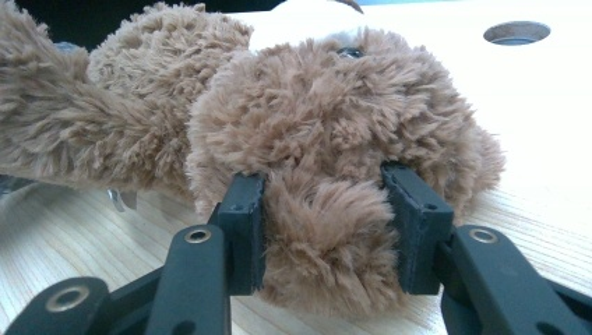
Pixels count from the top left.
Is point (525,59) or is point (271,240) the farther one from the camera? Format: JSON
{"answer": "point (525,59)"}
depth of point (55,110)
In millimetres, please. Format: JSON
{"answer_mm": 160}
Could you estimate how far point (32,42) is from the camera in millimetres? Format: JSON
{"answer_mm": 154}
Checking: how far is point (66,99) from my camera right now in millimetres? Format: JSON
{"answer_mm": 161}
Can you estimate how far point (120,224) is from point (66,99) in millimetres? Format: JSON
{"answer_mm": 104}
